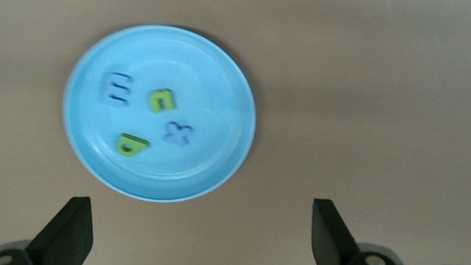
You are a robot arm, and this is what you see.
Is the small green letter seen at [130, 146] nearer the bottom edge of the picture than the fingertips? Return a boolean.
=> False
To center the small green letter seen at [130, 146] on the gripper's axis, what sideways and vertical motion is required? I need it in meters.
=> 0.098 meters to the left; 0.038 meters down
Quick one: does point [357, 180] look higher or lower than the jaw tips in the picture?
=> Higher
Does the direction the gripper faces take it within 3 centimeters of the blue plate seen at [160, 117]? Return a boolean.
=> False
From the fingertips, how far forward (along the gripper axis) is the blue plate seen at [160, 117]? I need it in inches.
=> 10.0 inches
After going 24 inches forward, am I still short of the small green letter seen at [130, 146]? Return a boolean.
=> False
